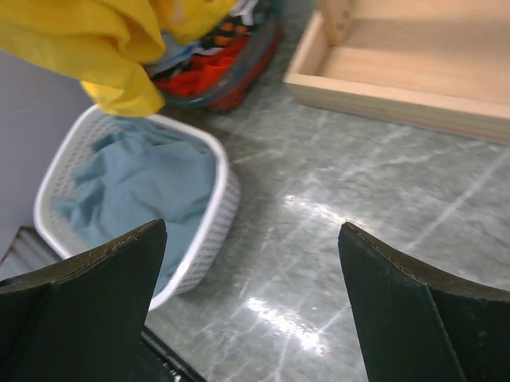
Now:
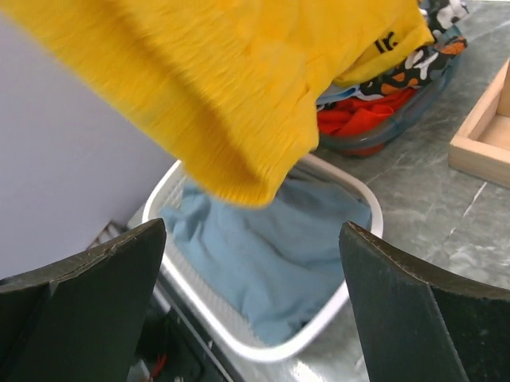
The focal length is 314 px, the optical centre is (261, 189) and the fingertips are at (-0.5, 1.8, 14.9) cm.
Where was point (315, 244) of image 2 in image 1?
[185, 200]
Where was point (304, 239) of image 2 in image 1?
[177, 198]
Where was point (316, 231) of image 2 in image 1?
[184, 188]
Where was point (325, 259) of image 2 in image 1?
[196, 211]
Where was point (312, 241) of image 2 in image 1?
[183, 198]
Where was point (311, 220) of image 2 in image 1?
[179, 179]
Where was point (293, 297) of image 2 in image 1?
[177, 251]
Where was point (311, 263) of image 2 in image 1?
[186, 218]
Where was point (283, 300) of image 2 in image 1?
[169, 256]
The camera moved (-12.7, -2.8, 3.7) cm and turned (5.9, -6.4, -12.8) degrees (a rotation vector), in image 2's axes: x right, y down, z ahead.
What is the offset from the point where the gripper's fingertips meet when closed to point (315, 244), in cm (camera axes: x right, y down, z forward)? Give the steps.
Same point in image 1: (185, 200)
Lens distortion: small
Corrected for the turn = (185, 200) rotated by (-5.9, 6.4, 12.8) degrees = (217, 219)
Disparity in x = 217 - 315 = -98 px
Pixels from centre = 217 - 261 = -44 px
Depth = (focal length · move right - pixels from centre · move ahead) / disparity = (314 · (-12.7) - (-44) · 3.7) / (-98) = (-3987.8 - (-162.8)) / (-98) = -3825 / (-98) = 39.0 cm
Right of the camera = (x - centre x) · depth / focal length = (315 - 261) · 39.0 / 314 = 6.7 cm
Down from the camera = (y - centre y) · depth / focal length = (244 - 189) · 39.0 / 314 = 6.8 cm
Offset = (right, down, depth) - fingertips = (6.7, 6.8, 39.0) - (-0.5, 1.8, 14.9) = (7.2, 5.0, 24.1) cm
Between the fingers? no
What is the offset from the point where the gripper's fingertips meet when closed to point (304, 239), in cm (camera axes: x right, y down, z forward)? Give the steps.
Same point in image 1: (177, 198)
Lens distortion: small
Corrected for the turn = (177, 198) rotated by (-5.9, 6.4, 12.8) degrees = (210, 215)
Disparity in x = 210 - 304 = -94 px
Pixels from centre = 210 - 261 = -51 px
Depth = (focal length · move right - pixels from centre · move ahead) / disparity = (314 · (-12.7) - (-51) · 3.7) / (-94) = (-3987.8 - (-188.7)) / (-94) = -3799.1 / (-94) = 40.4 cm
Right of the camera = (x - centre x) · depth / focal length = (304 - 261) · 40.4 / 314 = 5.5 cm
Down from the camera = (y - centre y) · depth / focal length = (239 - 189) · 40.4 / 314 = 6.4 cm
Offset = (right, down, depth) - fingertips = (5.5, 6.4, 40.4) - (-0.5, 1.8, 14.9) = (6.0, 4.6, 25.5) cm
Between the fingers? no
